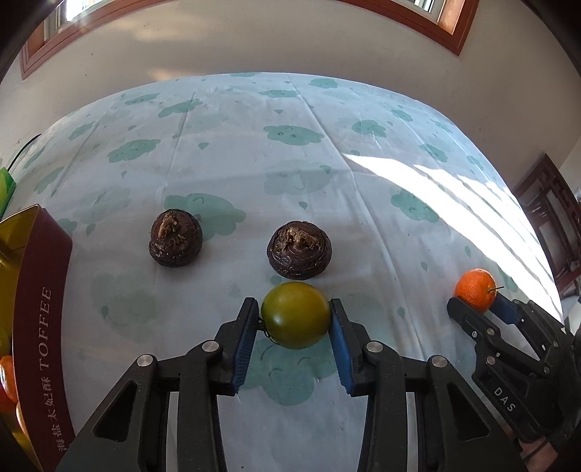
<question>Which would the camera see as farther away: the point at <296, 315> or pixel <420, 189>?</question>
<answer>pixel <420, 189></answer>
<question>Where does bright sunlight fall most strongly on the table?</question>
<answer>Bright streaks of sunlight fall across the right side of the table.</answer>
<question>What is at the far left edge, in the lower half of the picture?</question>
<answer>It is a dark reddish-brown container with round fruit-like items inside.</answer>
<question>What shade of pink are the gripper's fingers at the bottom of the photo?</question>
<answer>They're black, not pink.</answer>
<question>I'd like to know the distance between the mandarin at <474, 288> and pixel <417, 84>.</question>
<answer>about 0.778m</answer>
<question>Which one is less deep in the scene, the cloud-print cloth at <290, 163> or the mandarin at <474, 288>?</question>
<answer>the mandarin</answer>
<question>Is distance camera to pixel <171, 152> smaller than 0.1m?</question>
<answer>no</answer>
